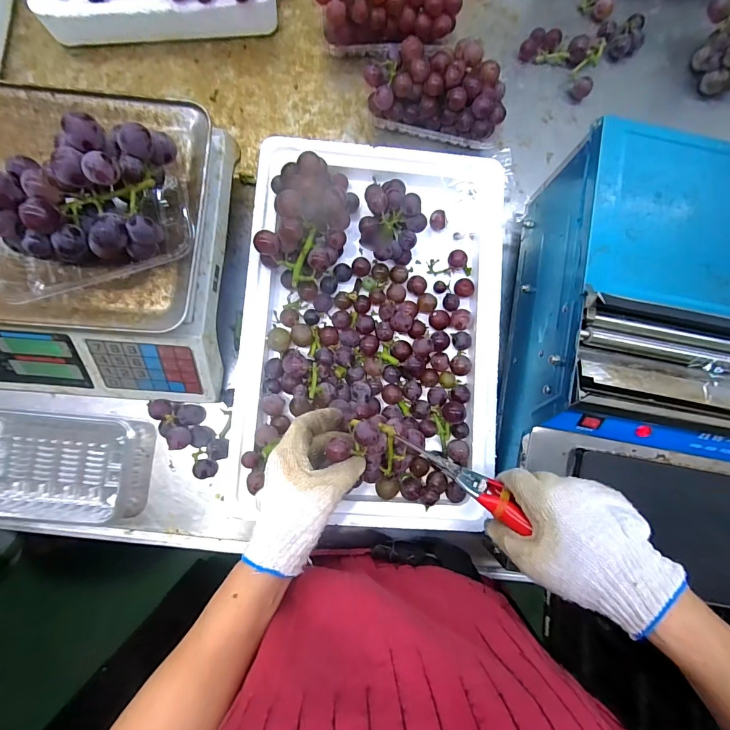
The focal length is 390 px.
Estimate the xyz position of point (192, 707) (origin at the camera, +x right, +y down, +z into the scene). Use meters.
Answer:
(-0.121, 0.240, 0.272)

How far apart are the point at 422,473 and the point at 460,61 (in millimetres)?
506

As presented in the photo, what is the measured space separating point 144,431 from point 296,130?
17.27 inches

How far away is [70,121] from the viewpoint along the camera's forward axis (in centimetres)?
29.7

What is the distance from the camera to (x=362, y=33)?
50.6 centimetres

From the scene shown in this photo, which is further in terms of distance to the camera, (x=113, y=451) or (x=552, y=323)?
(x=113, y=451)

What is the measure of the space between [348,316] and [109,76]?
471mm

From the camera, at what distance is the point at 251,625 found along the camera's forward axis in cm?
29.8

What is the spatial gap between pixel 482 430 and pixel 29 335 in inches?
19.81

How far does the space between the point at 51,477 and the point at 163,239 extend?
309 mm

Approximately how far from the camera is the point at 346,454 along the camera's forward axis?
14.10 inches

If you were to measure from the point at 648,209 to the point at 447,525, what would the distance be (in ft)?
1.217

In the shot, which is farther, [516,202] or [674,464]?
[516,202]

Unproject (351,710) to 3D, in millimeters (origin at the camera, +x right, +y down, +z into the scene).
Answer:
(-7, 185, 208)

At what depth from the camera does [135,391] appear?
1.488ft

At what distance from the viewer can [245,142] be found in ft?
1.714

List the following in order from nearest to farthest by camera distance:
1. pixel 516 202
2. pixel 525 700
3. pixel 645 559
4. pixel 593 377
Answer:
pixel 525 700 < pixel 645 559 < pixel 593 377 < pixel 516 202

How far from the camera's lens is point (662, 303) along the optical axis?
0.345 m

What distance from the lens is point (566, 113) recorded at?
0.563 m

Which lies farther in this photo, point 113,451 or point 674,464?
point 113,451

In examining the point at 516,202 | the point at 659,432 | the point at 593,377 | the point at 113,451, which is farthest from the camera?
the point at 516,202

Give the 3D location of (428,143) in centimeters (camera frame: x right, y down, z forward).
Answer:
(8.7, -30.4, 53.5)

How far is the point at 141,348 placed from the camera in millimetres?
412
